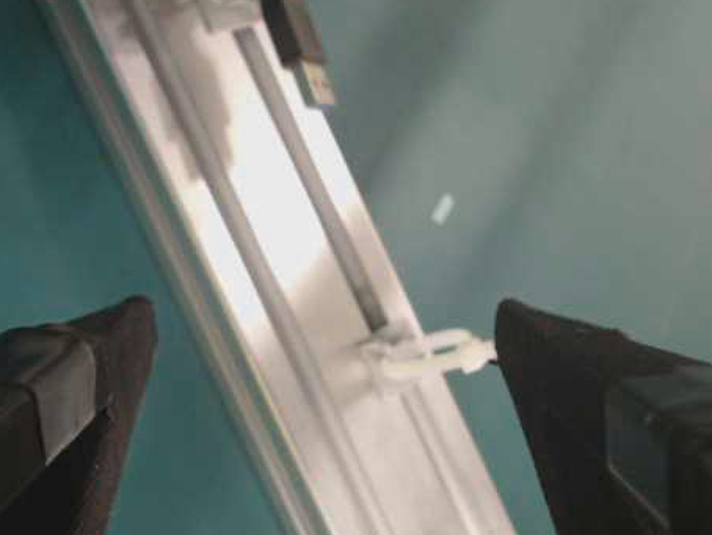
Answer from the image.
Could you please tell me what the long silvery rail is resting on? It is resting on a teal-green surface.
Answer this for the image: the point seen at [298, 38] closer to the camera than the point at [471, 458]? Yes.
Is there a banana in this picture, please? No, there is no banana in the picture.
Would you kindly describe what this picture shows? The picture shows two dark gripper fingers above a teal-green surface, with a long silvery metal rail running diagonally between them, a white looped piece attached to it, and a dark connector with a metal end near the top.
